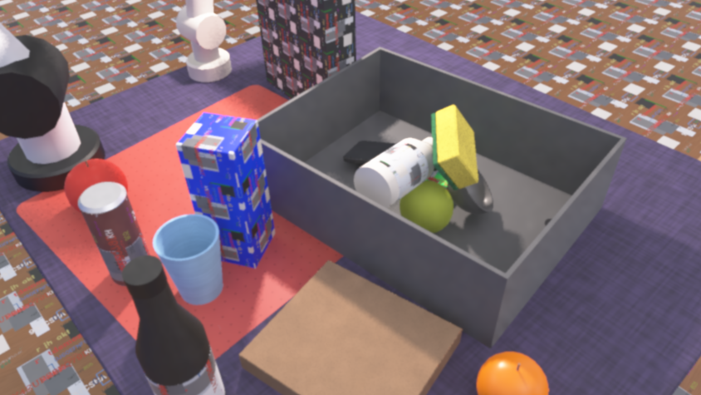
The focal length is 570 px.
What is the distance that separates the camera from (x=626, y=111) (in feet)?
8.599

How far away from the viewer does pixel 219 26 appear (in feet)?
3.424

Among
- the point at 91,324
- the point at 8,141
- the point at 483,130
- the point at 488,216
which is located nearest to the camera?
the point at 91,324

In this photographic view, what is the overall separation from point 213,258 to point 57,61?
0.417 meters

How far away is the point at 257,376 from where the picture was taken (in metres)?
0.616

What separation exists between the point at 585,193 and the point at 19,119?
749 millimetres

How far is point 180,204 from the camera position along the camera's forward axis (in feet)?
2.736

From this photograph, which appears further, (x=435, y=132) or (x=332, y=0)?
(x=332, y=0)

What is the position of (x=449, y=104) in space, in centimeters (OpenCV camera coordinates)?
(15.3, -14.4, 88.6)

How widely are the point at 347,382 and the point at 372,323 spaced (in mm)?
78

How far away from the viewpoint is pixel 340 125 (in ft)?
3.040

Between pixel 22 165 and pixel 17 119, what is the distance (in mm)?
99

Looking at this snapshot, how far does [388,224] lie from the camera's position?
2.119 ft

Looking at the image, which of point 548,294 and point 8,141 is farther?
point 8,141

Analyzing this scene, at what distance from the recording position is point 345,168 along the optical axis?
882mm

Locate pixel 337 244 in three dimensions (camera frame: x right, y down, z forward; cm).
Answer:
(-1.7, 6.2, 74.6)

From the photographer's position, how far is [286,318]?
25.45 inches
